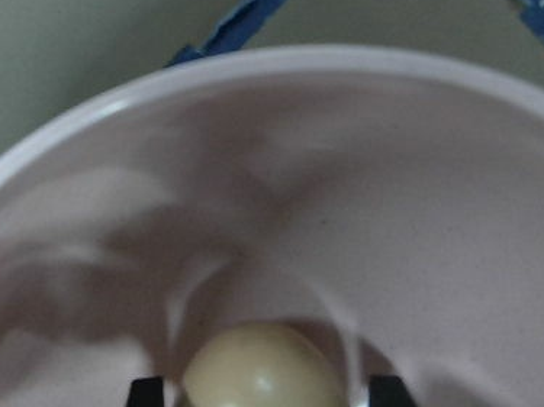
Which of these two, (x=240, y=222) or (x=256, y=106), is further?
(x=240, y=222)

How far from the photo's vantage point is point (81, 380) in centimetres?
15.8

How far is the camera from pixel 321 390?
149mm

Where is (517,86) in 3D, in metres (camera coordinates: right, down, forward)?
(0.057, -0.028, 0.161)

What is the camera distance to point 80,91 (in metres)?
0.16

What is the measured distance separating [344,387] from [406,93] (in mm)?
83

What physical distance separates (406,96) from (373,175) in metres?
0.03

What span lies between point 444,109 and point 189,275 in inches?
2.81

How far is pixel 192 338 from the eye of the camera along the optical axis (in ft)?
0.55

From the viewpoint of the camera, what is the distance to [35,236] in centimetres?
13.0

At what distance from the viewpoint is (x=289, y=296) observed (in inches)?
6.53

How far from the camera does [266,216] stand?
6.22 inches

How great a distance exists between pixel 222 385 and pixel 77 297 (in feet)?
0.12

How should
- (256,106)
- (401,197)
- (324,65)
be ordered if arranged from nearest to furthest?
(324,65) < (256,106) < (401,197)

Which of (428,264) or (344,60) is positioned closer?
(344,60)

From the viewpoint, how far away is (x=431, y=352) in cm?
16.8

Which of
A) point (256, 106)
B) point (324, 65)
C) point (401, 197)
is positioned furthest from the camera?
point (401, 197)

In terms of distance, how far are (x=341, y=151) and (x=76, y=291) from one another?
6.7 cm

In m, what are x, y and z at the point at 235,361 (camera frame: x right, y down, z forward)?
(-0.008, 0.035, 0.149)

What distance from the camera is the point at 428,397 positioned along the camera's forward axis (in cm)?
17.1

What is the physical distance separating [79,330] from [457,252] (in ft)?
0.29

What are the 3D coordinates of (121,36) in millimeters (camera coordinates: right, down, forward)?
(-35, -39, 154)

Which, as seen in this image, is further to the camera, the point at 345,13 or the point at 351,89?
the point at 345,13
